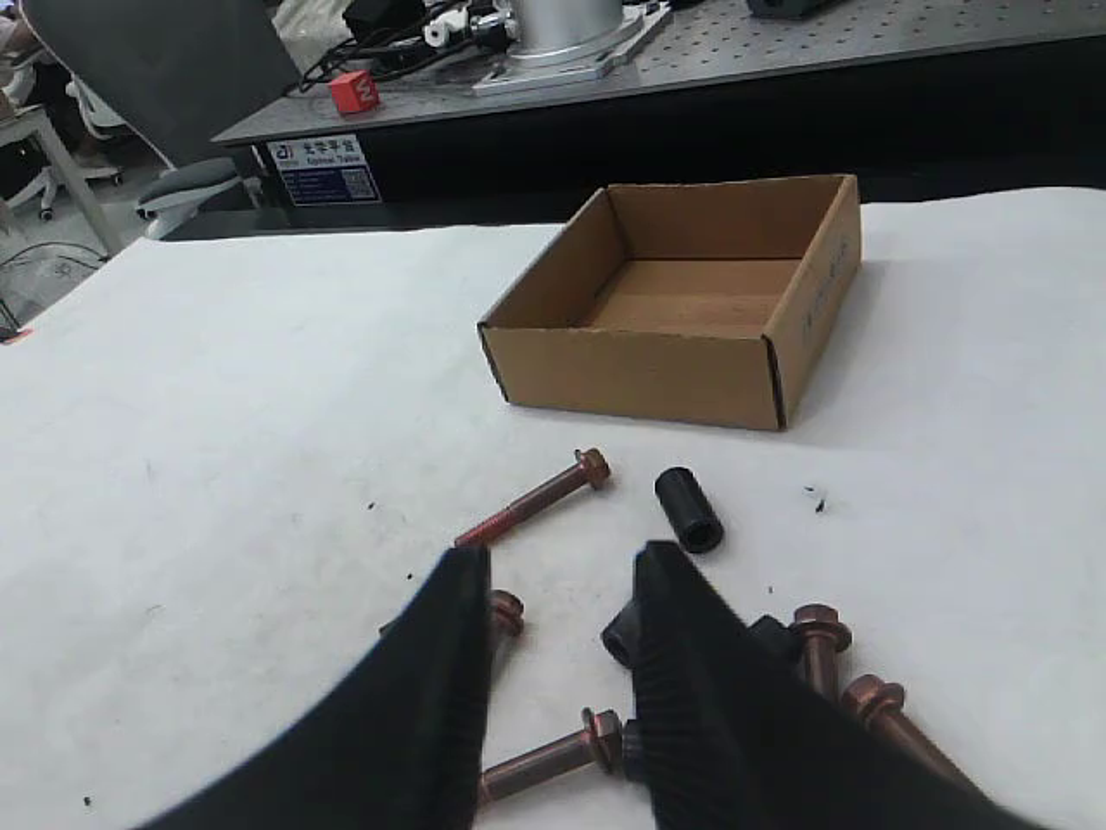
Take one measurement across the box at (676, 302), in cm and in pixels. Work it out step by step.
Actual size ≈ 17.4 cm
Opposite edges: (498, 302), (840, 302)
Size in the image = 840 - 498 = 342 px
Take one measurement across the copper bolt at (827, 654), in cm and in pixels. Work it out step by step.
Actual size ≈ 2.9 cm
Opposite edges: (814, 603), (838, 697)
Size in the image = sqrt((838 - 814)^2 + (697 - 603)^2) = 97 px
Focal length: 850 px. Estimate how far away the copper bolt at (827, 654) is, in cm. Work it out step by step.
Distance from the camera = focal length * actual size / size in the image = 850 * 2.9 / 97 = 25.4 cm
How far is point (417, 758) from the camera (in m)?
0.075
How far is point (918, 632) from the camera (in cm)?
27.7
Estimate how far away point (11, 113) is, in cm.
222.5
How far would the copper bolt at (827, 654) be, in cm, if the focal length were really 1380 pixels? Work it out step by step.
Distance from the camera = focal length * actual size / size in the image = 1380 * 2.9 / 97 = 41.3 cm
